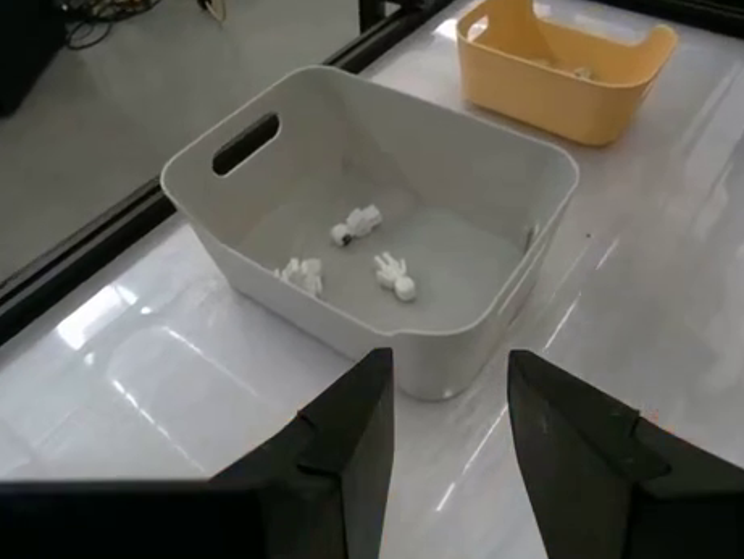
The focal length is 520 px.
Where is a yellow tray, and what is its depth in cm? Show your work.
Position in the image: (538, 99)
Opposite edges: (458, 43), (648, 90)
Size in the image = √((648 - 458)² + (90 - 43)²) = 196 px
True size ≈ 14.0 cm
Depth = focal length · true size / size in the image = 520 · 14.0 / 196 = 37.1 cm
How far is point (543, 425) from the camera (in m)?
0.085
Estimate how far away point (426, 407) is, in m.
0.277
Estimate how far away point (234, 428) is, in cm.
27.4
